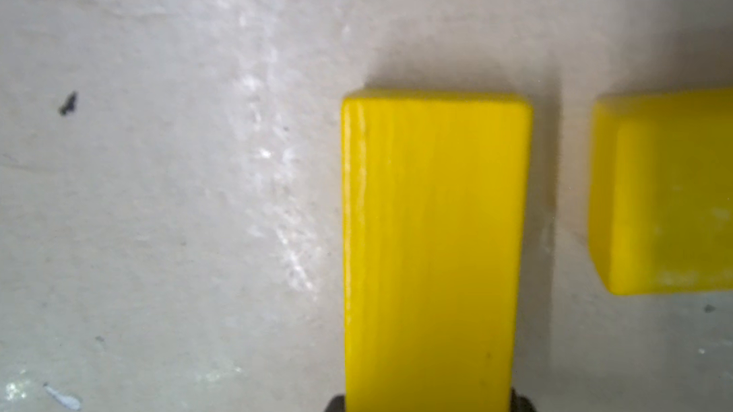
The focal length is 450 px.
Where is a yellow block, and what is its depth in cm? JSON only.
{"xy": [432, 152], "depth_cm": 7.1}
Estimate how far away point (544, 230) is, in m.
0.091
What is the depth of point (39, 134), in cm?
8.9
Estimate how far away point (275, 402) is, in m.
0.110
